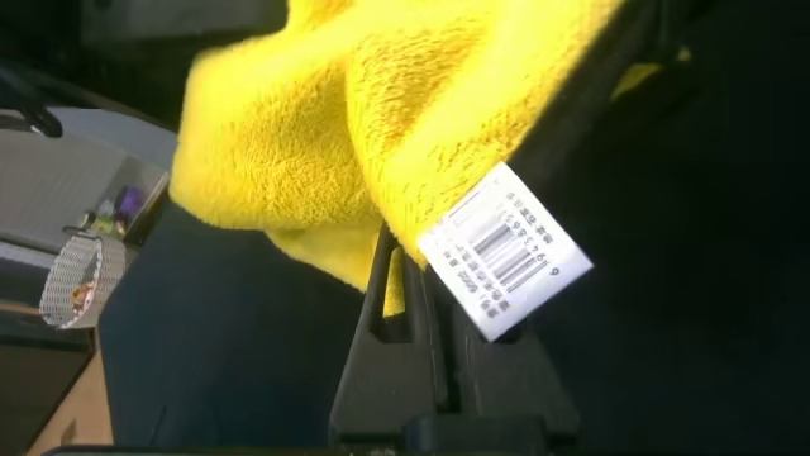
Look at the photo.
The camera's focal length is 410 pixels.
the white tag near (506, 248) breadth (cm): 2.3
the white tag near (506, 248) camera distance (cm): 7.7
